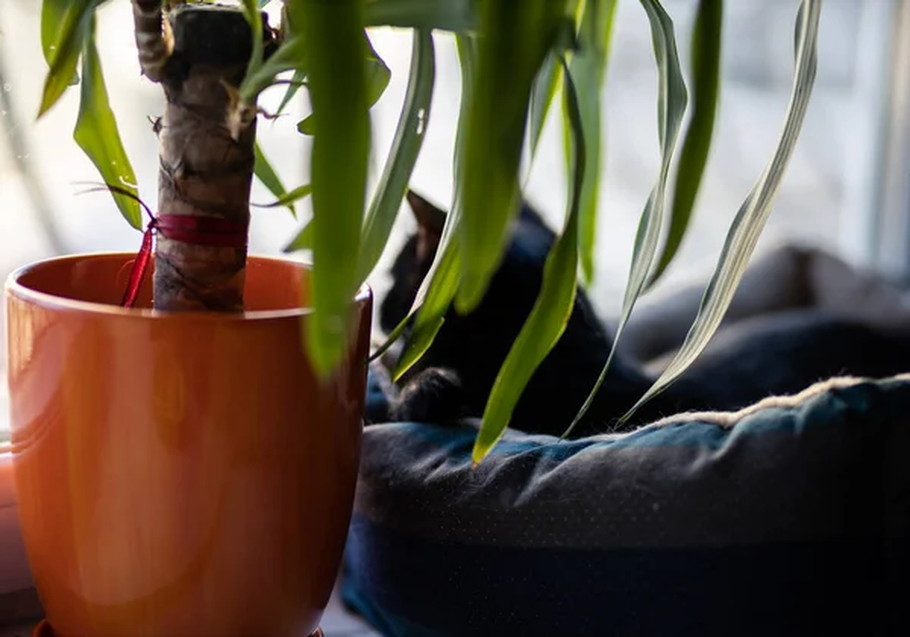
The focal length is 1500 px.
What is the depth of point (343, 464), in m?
0.774
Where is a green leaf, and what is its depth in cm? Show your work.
Position in the image: (545, 305)
Edge pixels: (481, 460), (567, 73)
Span in the image = sqrt((567 - 481)**2 + (460 - 73)**2) = 396 px
True span ~ 19.0 cm
Depth = focal length * true span / span in the image = 1500 * 19.0 / 396 = 72.0 cm
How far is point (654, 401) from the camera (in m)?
1.000
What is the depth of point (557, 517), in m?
0.805
